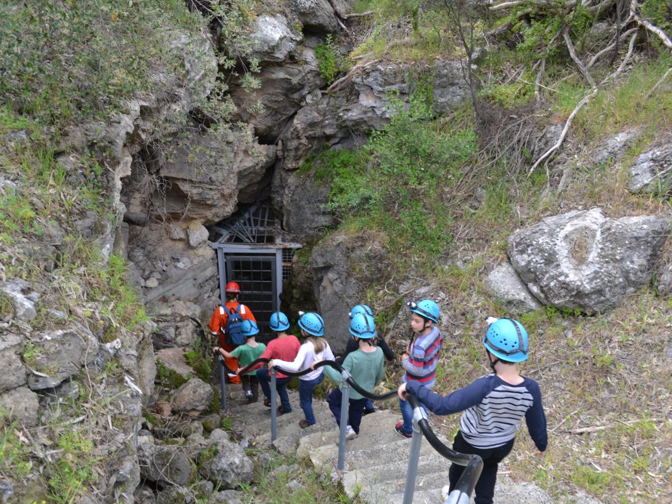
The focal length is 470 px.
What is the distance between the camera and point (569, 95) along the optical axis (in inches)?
267

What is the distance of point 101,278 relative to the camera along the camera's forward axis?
4033 mm

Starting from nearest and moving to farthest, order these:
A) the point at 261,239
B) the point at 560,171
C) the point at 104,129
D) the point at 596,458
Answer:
the point at 596,458 < the point at 104,129 < the point at 560,171 < the point at 261,239

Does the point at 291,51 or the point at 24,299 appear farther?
the point at 291,51

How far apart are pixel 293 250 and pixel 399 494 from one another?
630 centimetres

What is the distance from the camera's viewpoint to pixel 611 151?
5.95 metres

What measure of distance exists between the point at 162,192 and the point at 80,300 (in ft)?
13.0

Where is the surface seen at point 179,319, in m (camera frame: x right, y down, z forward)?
(-2.59, 1.11, 7.77)

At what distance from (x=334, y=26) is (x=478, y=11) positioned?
104 inches

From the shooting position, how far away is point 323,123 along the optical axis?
28.9ft

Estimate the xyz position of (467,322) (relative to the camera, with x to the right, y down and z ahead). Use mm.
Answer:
(1606, 866, 5846)

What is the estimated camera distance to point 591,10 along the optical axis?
7274 mm

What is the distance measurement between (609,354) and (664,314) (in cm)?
68

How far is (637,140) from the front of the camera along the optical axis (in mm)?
5823

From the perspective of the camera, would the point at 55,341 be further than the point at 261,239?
No

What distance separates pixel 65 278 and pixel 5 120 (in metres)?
1.68

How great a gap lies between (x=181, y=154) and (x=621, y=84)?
6.46 meters

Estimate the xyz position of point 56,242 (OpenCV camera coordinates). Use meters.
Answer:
(-2.32, -0.08, 3.88)

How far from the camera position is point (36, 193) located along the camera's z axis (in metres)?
4.02

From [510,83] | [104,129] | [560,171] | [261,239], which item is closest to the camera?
[104,129]

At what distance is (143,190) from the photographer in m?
7.16

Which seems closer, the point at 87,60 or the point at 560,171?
the point at 87,60

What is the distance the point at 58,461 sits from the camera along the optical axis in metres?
2.75
